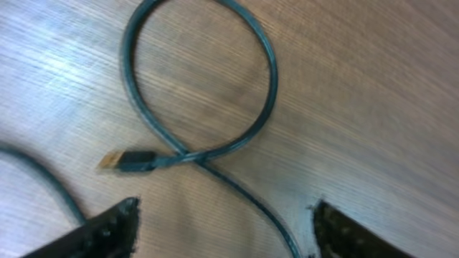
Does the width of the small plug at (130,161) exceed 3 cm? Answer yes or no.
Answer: no
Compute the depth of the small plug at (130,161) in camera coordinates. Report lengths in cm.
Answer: 12.9 cm
